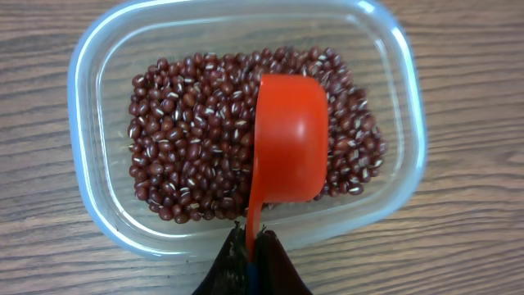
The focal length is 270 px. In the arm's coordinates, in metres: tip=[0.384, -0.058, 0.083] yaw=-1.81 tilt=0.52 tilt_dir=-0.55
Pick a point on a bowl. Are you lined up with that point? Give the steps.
Bowl: pixel (306, 17)
Where the gripper would land: (244, 217)
Error right in the image ~ 0.051 m
Error up in the image ~ 0.140 m
Image right, in the arm's axes = (cos(yaw), sin(yaw)) = (cos(-1.81), sin(-1.81)) = (-0.237, -0.972)
Image up, in the arm's axes = (-sin(yaw), cos(yaw)) = (0.972, -0.237)
Move = error right * image right + error up * image up = 0.051 * (-0.237, -0.972) + 0.140 * (0.972, -0.237) = (0.124, -0.083) m
Goal = tip + move = (0.384, -0.058) + (0.124, -0.083) = (0.508, -0.141) m
Distance to move = sqrt(0.124**2 + (-0.083)**2) = 0.149 m
Lined up (within 0.02 m)? 0.149 >= 0.02, so no
